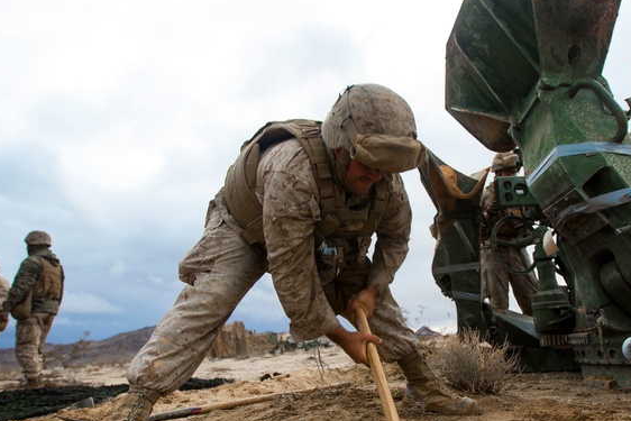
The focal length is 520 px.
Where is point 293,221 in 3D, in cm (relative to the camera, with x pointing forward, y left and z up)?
(235, 9, -6)

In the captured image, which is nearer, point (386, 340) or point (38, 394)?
point (386, 340)

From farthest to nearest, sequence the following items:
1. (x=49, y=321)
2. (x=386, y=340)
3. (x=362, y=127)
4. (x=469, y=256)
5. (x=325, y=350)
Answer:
(x=325, y=350) > (x=49, y=321) > (x=469, y=256) > (x=386, y=340) > (x=362, y=127)

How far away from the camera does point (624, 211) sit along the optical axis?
2548 mm

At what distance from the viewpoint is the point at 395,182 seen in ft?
9.32

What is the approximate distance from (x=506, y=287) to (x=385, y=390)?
3.80 metres

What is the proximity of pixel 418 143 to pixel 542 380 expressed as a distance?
260 centimetres

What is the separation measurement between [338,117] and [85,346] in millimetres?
18951

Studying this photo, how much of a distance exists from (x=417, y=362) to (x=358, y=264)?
0.70 m

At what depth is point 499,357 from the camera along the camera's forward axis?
3566 millimetres

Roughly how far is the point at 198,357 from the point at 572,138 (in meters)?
2.33

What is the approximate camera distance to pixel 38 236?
7643mm

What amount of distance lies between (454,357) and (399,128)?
83.1 inches

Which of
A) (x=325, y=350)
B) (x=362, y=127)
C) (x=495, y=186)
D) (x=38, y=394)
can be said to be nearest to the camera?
(x=362, y=127)

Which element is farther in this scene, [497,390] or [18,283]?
[18,283]

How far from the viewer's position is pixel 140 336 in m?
21.6

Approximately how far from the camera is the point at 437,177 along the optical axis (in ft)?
17.1

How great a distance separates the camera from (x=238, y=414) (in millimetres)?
3177

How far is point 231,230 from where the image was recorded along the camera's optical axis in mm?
2806

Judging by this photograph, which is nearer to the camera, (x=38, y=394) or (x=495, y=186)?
(x=495, y=186)

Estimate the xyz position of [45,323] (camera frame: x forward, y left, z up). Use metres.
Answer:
(7.47, 3.68, -1.60)

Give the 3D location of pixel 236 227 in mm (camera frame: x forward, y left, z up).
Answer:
(2817, 407, -100)

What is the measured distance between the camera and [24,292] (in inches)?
282
